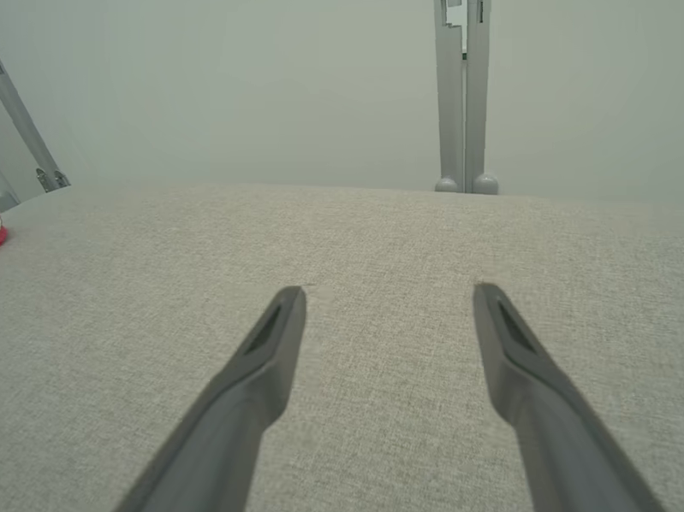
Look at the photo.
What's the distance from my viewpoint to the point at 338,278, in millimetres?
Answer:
292 mm
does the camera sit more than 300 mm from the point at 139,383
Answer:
no
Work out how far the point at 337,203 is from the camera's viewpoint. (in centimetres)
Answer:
40.9 cm
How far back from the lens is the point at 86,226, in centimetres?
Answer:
44.2 cm
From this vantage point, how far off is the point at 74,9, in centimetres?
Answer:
81.7 cm
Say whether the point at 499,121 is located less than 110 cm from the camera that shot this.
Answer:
yes
